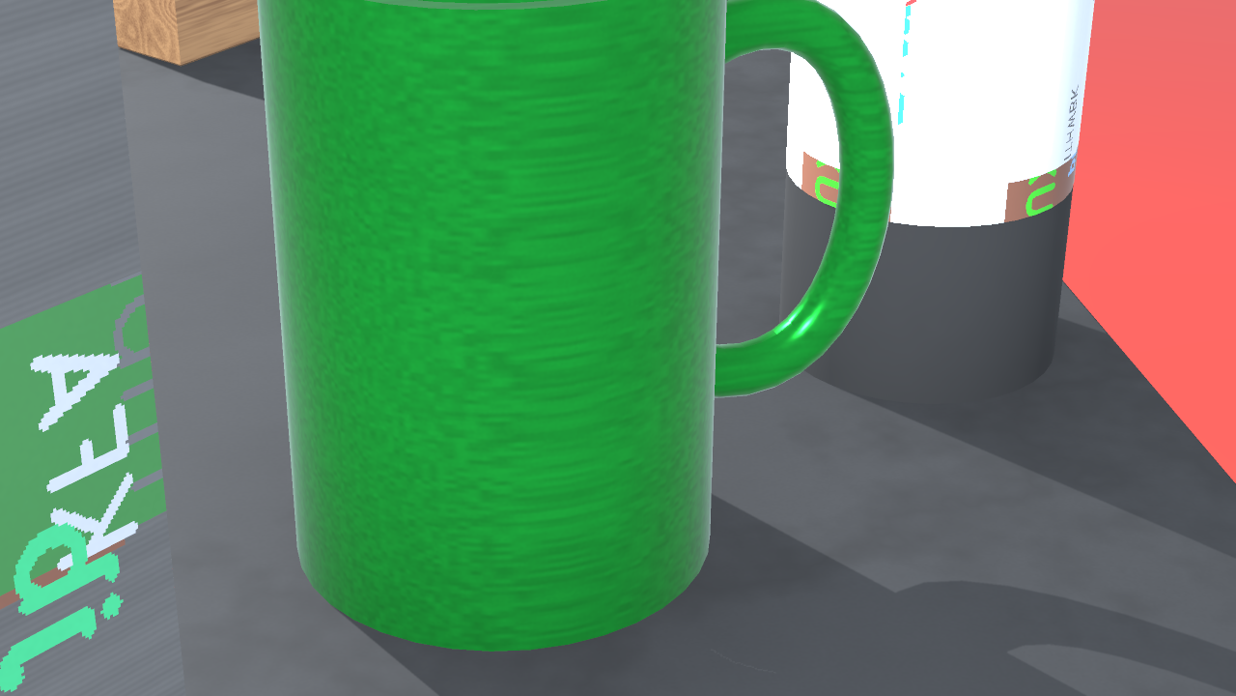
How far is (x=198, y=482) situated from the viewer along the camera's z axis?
41.1cm

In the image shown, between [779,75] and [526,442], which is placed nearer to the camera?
[526,442]

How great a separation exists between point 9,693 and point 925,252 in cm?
27.2

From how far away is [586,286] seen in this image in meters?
0.335

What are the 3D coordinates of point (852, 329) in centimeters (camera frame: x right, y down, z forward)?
(4.8, -0.4, 43.9)

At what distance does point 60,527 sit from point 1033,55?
0.888 feet

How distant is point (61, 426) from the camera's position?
0.179 m

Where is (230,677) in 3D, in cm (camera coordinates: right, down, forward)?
(-6.5, 5.5, 35.5)

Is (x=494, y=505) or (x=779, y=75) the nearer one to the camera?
(x=494, y=505)

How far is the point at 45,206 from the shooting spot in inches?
6.72

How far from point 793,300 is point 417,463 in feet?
0.424

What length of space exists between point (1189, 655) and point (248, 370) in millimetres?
203

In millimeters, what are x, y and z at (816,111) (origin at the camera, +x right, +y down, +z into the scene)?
(40, -47, 427)

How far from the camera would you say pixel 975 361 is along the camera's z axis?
0.438 meters

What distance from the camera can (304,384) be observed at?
1.176 ft

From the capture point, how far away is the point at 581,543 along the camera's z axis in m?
0.356

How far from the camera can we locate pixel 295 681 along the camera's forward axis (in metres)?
0.354

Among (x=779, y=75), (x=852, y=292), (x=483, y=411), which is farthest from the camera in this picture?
(x=779, y=75)

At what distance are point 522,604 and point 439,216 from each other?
72mm

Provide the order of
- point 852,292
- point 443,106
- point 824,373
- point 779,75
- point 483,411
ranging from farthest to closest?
point 779,75
point 824,373
point 852,292
point 483,411
point 443,106

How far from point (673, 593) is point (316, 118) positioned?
10.7cm

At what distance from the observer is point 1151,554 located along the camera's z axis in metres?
0.391
